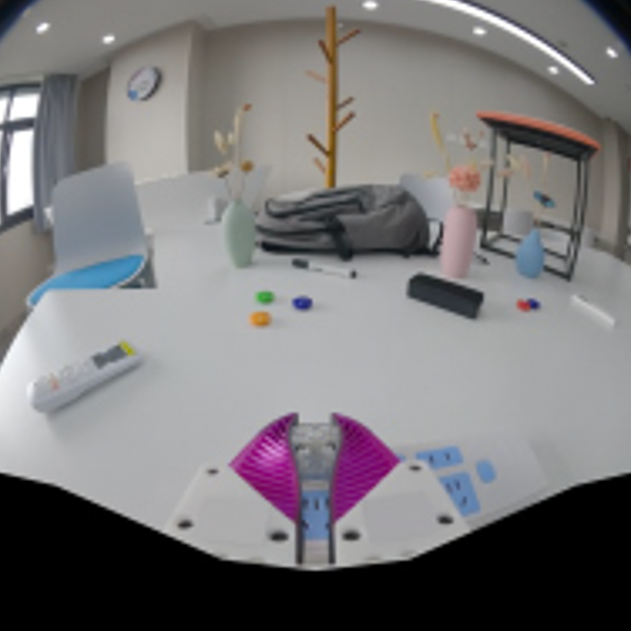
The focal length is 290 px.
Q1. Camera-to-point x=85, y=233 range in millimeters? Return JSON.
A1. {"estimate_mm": 830}

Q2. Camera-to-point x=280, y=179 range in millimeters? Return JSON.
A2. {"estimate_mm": 2569}

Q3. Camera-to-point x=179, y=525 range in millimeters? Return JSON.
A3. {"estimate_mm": 63}

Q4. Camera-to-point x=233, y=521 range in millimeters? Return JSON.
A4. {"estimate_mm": 68}

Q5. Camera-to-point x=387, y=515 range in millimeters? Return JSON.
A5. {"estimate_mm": 71}

